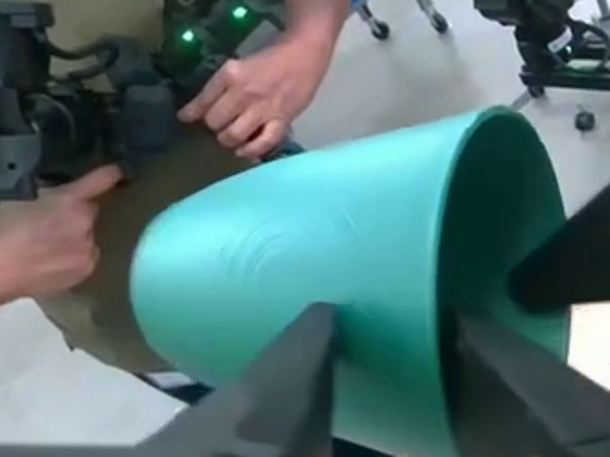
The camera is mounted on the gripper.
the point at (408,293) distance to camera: 9 cm.
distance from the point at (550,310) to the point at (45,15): 32 cm.
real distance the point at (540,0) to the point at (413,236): 73 cm.
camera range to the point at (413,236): 9 cm.
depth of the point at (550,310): 15 cm.
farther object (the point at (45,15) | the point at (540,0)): The point at (540,0).
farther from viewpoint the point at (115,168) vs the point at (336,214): The point at (115,168).
